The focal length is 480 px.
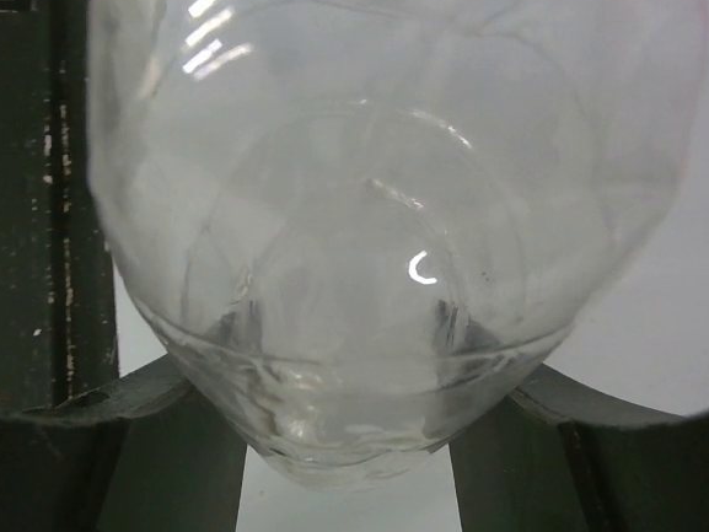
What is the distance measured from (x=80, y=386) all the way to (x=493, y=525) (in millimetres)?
251

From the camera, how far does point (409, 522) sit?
275 millimetres

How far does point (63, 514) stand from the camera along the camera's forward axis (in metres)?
0.053

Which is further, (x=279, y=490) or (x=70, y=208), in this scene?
(x=70, y=208)

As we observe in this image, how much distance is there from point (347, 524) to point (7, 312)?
8.83 inches

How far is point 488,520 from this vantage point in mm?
93

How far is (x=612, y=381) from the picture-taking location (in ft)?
1.078

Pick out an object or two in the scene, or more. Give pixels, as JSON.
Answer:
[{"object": "clear bottle", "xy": [359, 209]}]

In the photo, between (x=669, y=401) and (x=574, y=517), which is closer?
(x=574, y=517)

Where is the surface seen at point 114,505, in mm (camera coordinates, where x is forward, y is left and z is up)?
(62, 31, -31)

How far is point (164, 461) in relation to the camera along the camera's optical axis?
72 millimetres

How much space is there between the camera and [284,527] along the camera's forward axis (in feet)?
0.859

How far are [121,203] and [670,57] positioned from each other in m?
0.528

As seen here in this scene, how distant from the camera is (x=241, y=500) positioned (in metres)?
0.262

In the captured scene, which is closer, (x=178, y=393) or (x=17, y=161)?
(x=178, y=393)

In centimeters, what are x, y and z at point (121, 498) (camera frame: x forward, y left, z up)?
(6.2, 3.0, -3.0)

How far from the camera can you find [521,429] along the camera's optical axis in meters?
0.075

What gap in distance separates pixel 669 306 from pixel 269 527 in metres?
0.318
